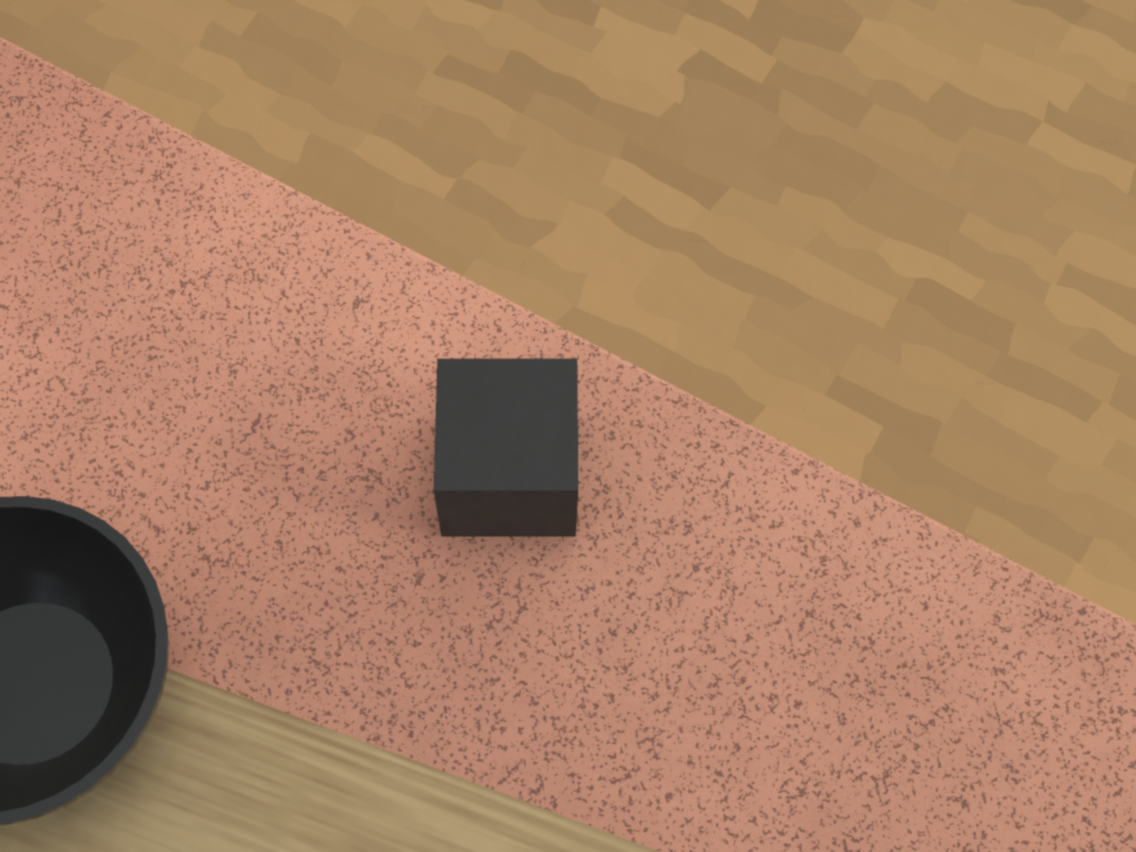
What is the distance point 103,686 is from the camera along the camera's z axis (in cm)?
45.0

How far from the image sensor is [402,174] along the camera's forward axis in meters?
1.508

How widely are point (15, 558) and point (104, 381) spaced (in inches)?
2.41

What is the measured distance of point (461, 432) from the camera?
44.3cm

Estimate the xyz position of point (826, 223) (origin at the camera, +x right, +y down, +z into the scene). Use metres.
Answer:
(0.229, -0.178, 1.495)

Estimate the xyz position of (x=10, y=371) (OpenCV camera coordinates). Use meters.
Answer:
(-0.161, -0.016, 0.489)

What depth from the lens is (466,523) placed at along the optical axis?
46.1cm

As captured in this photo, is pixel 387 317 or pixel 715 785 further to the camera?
pixel 387 317

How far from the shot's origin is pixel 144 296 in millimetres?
499

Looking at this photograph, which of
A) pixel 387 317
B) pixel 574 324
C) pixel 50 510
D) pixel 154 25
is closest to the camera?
pixel 50 510

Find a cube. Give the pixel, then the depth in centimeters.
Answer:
[506,447], 44.2 centimeters

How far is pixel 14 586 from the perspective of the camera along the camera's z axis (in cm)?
45.6

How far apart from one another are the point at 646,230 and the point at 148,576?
43.06 inches

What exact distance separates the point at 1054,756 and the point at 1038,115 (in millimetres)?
1190

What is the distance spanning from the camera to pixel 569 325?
57.24 inches

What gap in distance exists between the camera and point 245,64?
5.085 ft

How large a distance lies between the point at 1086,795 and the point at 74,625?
0.897ft

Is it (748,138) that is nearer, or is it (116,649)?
(116,649)
